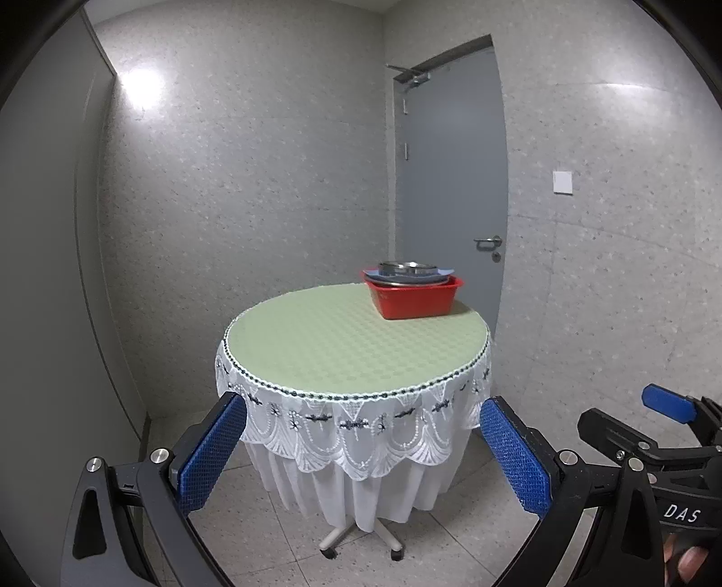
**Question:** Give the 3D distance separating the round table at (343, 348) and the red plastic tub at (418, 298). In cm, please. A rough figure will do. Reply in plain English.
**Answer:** About 20 centimetres, straight-line.

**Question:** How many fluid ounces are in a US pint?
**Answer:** 16 fluid ounces

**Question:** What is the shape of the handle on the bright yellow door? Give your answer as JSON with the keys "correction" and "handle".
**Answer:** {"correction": "The door is grey, not bright yellow.", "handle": "lever"}

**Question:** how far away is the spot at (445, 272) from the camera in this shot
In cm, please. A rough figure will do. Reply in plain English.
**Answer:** It's 63 centimetres away.

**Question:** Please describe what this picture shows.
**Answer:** A round table with a green top and a white lace-edged cloth stands in a grey-walled room near a closed door, with a red container holding some stacked dishes on it and black and blue gripper fingers in the foreground.

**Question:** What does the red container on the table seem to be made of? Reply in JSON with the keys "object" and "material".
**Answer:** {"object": "red container", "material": "plastic"}

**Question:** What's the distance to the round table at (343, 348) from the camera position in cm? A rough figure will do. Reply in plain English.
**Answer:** About 51 centimetres from the camera.

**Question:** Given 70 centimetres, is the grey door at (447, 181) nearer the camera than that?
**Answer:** No.

